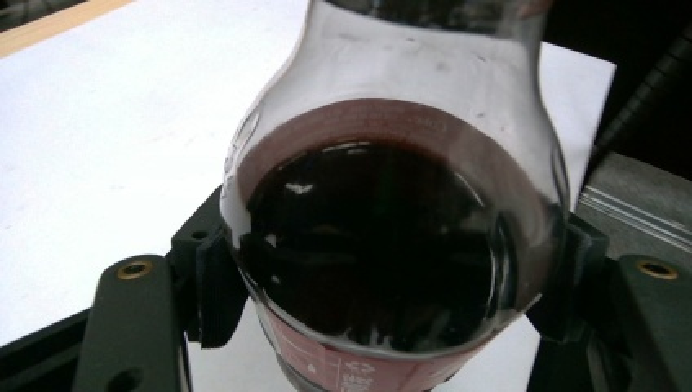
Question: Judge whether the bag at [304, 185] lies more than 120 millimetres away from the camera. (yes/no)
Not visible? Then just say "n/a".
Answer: n/a

Question: From this vantage point, how far off is pixel [124, 162]? No need to be exact. Say it as you would aloud.
Answer: Two hundred sixty millimetres.

Question: cola bottle visible? (yes/no)
Answer: Yes.

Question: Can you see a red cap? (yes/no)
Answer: No.

